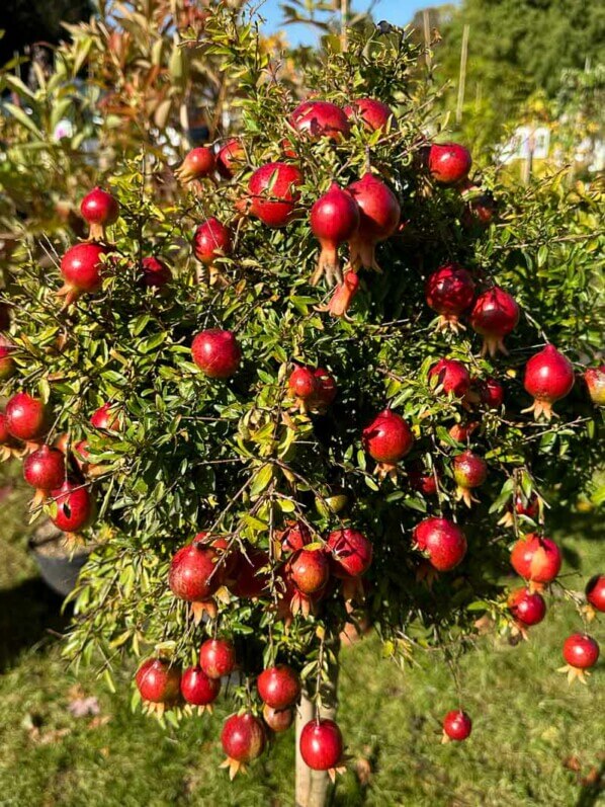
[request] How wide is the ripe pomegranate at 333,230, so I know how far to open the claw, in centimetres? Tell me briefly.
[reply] To grasp the ripe pomegranate at 333,230, the gripper must open about 3.1 centimeters.
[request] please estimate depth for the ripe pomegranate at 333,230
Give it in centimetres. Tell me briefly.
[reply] The ripe pomegranate at 333,230 has a depth from the camera of 68.7 centimeters.
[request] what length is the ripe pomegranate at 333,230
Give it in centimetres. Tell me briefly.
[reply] The object referred to as the ripe pomegranate at 333,230 is roughly 6.8 centimeters long.
